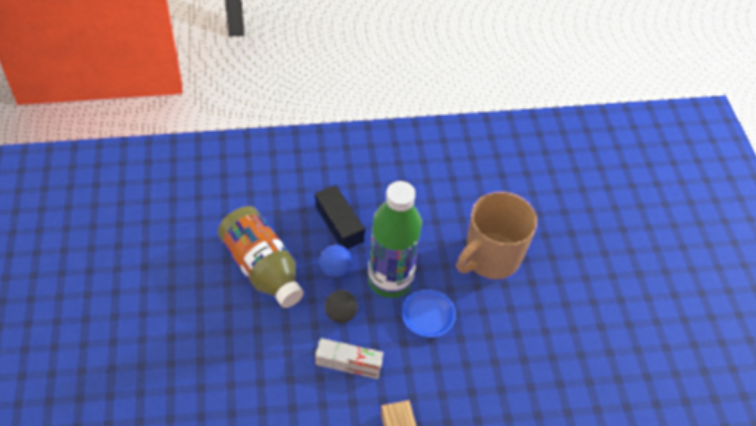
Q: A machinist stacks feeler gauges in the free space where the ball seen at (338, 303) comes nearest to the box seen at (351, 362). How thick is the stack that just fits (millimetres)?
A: 29
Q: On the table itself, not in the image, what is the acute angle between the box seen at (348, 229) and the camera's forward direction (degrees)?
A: 33
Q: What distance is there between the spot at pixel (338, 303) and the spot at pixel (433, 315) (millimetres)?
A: 121
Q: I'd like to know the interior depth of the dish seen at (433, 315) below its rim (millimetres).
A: 9
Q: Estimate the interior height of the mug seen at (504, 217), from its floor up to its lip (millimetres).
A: 80
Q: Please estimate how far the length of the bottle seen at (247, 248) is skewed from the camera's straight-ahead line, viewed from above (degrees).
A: 39
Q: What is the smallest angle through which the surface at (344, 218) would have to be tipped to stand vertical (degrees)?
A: 89
